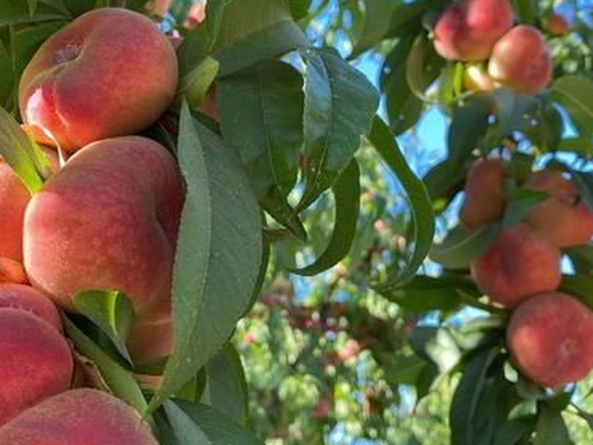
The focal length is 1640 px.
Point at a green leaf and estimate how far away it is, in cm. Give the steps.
Position in the image: (211, 251)
Edges: (188, 379), (217, 138)
Apparent span = sqrt((217 - 188)**2 + (379 - 138)**2) = 243 px
Physical span ~ 7.3 cm
Distance from the camera = focal length * physical span / apparent span = 1640 * 7.3 / 243 = 49.3 cm
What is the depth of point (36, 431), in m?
0.457
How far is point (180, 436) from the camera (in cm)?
49.3
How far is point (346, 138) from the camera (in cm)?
53.8
